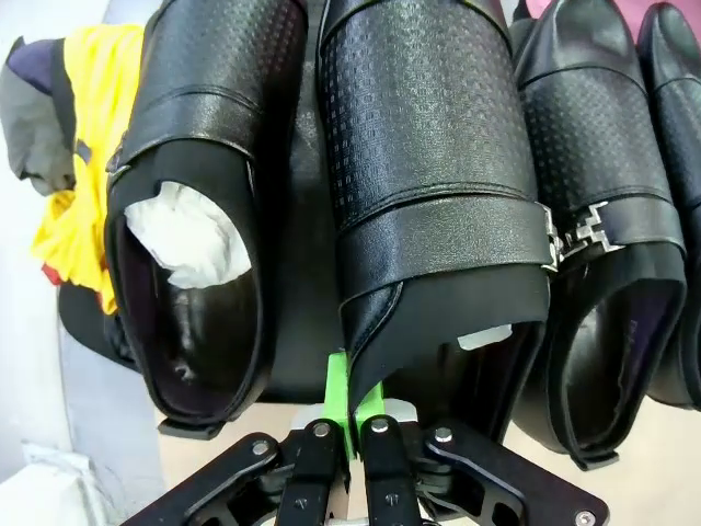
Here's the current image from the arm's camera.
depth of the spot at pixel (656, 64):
17.0cm
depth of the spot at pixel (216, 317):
20.1cm
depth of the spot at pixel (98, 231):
60.9cm
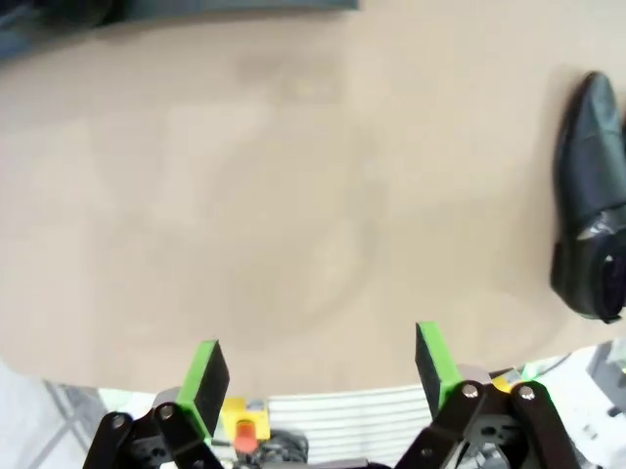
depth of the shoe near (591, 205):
28.1cm
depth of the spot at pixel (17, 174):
26.1cm
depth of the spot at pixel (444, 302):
36.3cm
